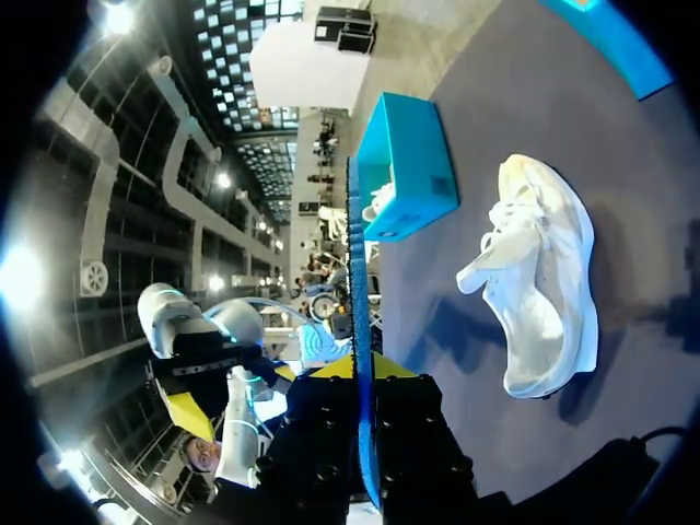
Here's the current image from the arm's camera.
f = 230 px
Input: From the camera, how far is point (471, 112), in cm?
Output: 34.0
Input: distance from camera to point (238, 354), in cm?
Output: 20.5
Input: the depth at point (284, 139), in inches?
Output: 251.2
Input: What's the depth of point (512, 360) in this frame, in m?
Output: 0.198
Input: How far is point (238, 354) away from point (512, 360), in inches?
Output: 11.5
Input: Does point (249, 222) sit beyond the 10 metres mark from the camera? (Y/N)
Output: N
